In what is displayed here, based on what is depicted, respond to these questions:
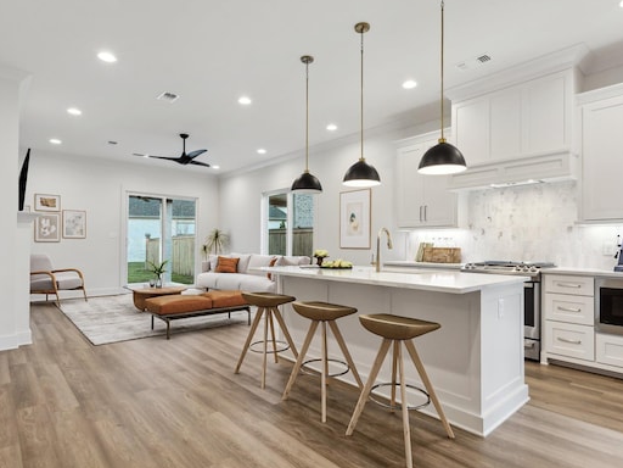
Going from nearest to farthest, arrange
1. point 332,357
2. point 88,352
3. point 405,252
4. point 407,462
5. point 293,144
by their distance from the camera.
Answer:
point 407,462 → point 332,357 → point 88,352 → point 405,252 → point 293,144

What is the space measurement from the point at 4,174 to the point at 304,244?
15.6ft

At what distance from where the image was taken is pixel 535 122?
3883mm

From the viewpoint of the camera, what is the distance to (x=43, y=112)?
5.37 metres

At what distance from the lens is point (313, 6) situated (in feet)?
9.84

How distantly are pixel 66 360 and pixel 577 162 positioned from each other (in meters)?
5.22

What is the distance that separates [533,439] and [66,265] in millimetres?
8169

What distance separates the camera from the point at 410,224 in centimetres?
522

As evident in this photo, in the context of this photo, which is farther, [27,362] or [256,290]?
[256,290]

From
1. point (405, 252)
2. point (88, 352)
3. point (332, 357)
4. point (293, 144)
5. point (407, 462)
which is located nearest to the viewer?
point (407, 462)

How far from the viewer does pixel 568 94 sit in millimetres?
3698

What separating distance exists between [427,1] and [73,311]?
20.9 feet

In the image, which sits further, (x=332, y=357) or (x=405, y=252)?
(x=405, y=252)

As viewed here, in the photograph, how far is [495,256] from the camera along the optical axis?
15.1 ft

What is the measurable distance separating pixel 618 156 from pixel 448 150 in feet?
6.35

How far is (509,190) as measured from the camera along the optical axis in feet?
14.8

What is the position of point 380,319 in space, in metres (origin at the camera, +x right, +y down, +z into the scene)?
(0.40, 0.50, 2.25)

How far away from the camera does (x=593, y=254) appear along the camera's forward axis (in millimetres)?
3883

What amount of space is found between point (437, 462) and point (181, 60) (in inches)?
155

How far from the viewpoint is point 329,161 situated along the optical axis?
680cm

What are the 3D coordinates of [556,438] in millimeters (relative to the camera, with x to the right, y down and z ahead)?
(1425, 1186, 2250)

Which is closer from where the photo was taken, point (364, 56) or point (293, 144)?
point (364, 56)

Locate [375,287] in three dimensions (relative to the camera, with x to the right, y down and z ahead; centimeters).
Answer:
(50, 41, 303)
